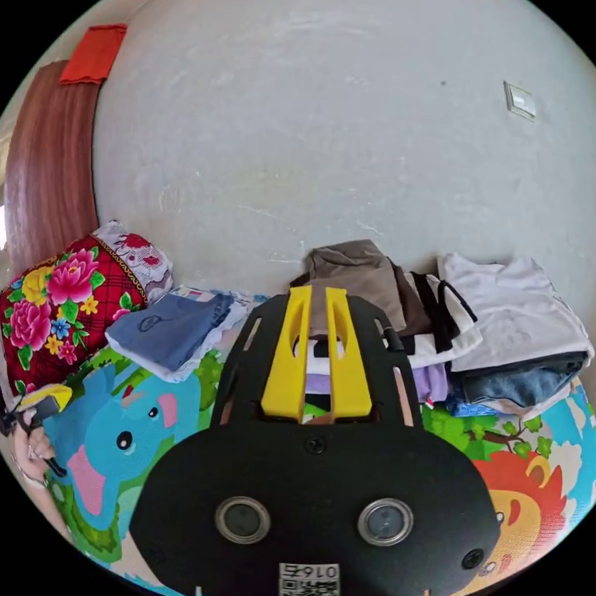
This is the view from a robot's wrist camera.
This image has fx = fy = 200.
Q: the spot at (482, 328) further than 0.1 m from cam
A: yes
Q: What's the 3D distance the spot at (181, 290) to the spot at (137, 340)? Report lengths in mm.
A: Roughly 345 mm.
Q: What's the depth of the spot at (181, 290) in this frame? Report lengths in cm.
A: Around 77.5 cm.
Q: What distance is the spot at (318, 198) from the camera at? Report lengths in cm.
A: That's 46.3 cm.
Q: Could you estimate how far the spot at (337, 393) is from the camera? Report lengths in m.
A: 0.064 m.
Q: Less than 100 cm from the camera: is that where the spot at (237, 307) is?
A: yes
